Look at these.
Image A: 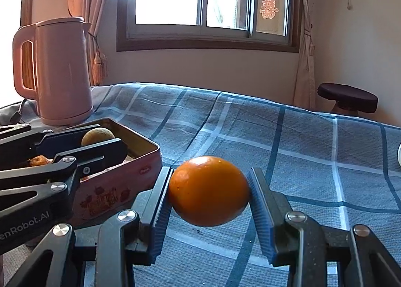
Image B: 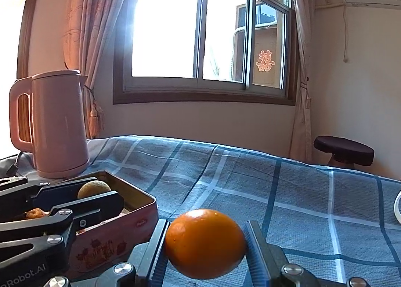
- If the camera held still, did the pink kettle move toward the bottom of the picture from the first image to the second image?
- Yes.
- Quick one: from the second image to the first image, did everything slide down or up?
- Up.
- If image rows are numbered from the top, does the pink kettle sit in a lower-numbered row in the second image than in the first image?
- No.
